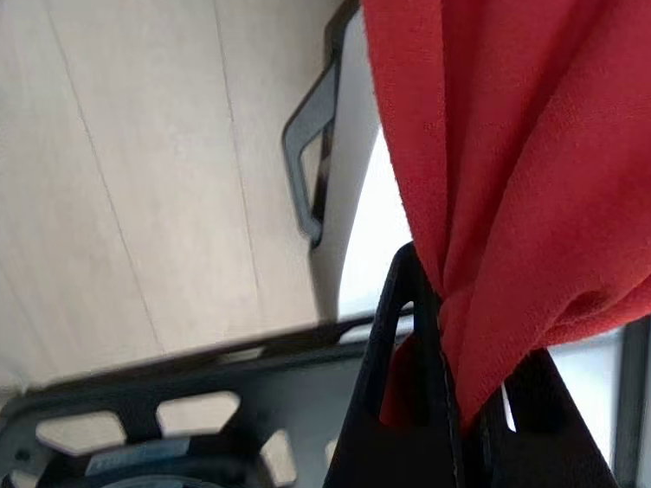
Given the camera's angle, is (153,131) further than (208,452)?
Yes

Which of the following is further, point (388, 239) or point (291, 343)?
point (388, 239)

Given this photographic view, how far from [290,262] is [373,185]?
408mm

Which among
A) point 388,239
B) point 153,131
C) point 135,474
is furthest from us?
point 153,131

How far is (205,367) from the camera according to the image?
0.818 feet

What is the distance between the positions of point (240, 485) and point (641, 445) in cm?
19.9

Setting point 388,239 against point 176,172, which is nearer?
point 388,239

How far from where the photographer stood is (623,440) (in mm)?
269

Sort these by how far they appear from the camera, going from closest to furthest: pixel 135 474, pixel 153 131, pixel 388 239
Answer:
1. pixel 135 474
2. pixel 388 239
3. pixel 153 131

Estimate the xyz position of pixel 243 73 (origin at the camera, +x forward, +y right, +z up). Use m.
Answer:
(0.845, -0.113, 0.243)

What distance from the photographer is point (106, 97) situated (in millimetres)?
861

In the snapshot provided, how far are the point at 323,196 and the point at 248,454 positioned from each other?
0.466 meters

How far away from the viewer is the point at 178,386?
24.6 cm

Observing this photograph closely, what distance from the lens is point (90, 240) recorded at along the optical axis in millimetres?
978

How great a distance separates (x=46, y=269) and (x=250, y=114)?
44.3 cm

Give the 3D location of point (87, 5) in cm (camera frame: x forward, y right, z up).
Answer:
(79.9, -30.6, 30.9)

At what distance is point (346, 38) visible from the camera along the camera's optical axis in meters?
0.588

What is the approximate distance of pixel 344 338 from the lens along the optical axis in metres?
0.253

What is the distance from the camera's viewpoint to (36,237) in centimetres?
97.5

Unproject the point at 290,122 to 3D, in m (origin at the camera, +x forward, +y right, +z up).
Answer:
(0.625, -0.035, 0.129)

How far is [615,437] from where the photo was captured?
27.1cm

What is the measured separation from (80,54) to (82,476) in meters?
0.713

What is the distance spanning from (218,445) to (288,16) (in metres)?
0.686
